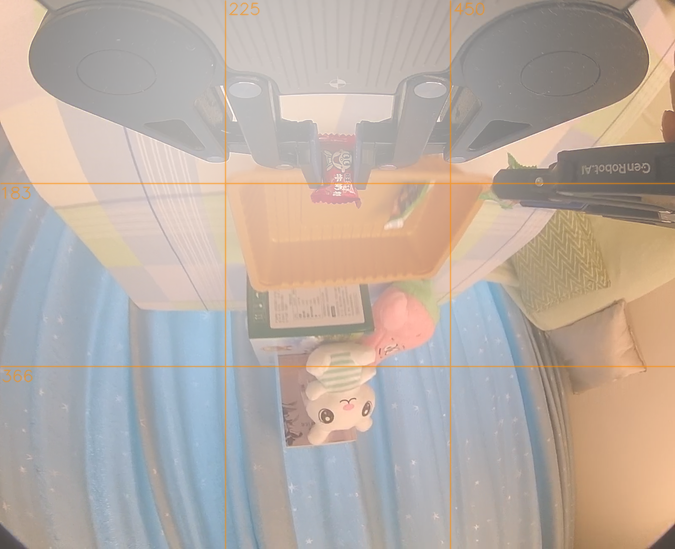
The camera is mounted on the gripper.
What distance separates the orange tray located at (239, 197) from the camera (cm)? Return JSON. {"answer_cm": 28.1}
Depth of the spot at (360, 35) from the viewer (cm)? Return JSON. {"answer_cm": 4.3}
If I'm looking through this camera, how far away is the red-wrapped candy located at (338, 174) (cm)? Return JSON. {"answer_cm": 13.0}
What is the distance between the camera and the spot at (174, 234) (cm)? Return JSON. {"answer_cm": 40.9}
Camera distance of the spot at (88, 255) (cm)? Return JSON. {"answer_cm": 66.0}
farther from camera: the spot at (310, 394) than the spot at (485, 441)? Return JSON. {"answer": false}
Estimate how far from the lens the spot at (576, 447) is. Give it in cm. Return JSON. {"answer_cm": 108.4}
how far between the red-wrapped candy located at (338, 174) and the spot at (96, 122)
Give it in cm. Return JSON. {"answer_cm": 27.8}
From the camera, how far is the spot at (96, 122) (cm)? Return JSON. {"answer_cm": 22.5}
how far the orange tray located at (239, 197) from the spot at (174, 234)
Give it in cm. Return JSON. {"answer_cm": 19.3}
